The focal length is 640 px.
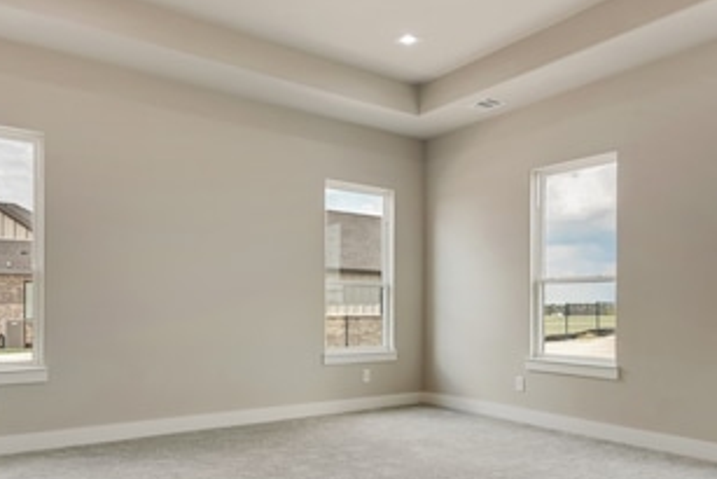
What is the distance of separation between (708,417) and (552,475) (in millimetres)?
1297

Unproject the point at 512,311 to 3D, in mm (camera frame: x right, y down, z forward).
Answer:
(1411, 676, 5757)

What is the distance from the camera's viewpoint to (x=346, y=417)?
578 centimetres

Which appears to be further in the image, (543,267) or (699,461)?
(543,267)

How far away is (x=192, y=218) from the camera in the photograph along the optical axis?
531cm

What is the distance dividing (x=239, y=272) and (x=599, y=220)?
3009mm

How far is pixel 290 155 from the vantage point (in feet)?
19.4

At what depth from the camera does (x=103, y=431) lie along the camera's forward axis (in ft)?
15.4

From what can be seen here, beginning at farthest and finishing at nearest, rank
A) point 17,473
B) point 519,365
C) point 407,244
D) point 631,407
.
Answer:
point 407,244 → point 519,365 → point 631,407 → point 17,473

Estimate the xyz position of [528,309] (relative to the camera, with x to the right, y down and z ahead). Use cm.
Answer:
(152, 64, 561)

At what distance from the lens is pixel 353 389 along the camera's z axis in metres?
6.13

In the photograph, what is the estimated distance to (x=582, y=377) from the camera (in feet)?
16.5

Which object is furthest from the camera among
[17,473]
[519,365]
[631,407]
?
[519,365]

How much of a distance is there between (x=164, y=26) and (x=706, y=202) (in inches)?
155

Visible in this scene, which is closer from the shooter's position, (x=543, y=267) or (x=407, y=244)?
(x=543, y=267)

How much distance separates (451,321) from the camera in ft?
21.0

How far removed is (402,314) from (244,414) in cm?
200

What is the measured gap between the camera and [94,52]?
478 cm

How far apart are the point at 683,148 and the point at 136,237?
406cm

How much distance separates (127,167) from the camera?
5.03 m

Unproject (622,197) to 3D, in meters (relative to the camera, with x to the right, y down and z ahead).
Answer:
(2.03, -0.30, 4.91)

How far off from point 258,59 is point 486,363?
3319mm
